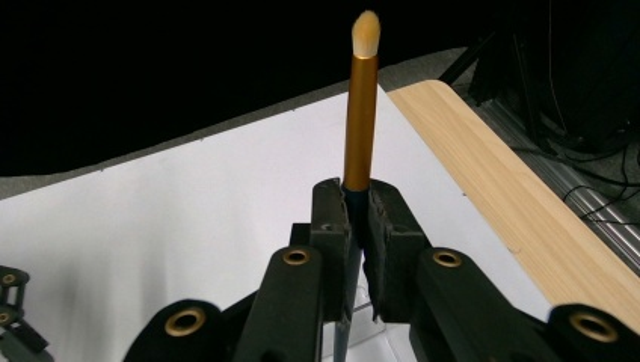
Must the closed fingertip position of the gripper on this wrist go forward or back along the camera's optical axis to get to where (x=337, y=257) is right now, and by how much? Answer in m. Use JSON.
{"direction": "back", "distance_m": 0.036}

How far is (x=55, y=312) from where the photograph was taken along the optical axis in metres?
0.30

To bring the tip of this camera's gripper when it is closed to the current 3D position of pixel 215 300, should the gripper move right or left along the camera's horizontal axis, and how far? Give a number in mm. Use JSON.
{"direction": "left", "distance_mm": 103}

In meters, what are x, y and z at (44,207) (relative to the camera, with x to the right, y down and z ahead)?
(-0.308, 0.030, 0.365)

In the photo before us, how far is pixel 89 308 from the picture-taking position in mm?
299

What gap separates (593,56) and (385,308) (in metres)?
1.37

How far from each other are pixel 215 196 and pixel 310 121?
0.15m

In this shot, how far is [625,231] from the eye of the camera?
3.455 feet

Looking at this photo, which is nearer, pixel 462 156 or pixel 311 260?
pixel 311 260

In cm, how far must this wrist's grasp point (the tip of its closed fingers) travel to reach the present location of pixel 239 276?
22.7

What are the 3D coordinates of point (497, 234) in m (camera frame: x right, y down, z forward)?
(0.182, 0.055, 0.335)

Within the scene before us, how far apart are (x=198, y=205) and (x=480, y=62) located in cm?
129.9

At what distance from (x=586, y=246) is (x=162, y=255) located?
1.377 ft

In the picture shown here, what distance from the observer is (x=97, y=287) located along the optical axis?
31.1cm

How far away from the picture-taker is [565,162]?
3.998 ft

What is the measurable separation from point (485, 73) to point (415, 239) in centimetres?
144.0

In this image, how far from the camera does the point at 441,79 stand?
4.170 ft

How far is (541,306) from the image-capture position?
0.887ft

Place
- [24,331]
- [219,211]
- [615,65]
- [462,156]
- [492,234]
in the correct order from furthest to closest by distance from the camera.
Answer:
[615,65] → [462,156] → [219,211] → [492,234] → [24,331]

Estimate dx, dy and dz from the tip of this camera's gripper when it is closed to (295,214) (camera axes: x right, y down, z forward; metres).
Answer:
(-0.034, 0.028, 0.228)

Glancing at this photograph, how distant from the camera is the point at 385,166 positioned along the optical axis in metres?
0.37

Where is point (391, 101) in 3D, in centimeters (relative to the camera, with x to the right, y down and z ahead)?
(9.3, -10.3, 42.4)

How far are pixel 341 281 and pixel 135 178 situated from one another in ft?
1.23

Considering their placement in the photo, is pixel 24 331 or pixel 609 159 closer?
pixel 24 331

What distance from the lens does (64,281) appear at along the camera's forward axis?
0.32 metres

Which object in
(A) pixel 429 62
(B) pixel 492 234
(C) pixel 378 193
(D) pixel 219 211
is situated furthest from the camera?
(A) pixel 429 62

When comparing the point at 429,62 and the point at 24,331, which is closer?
the point at 24,331
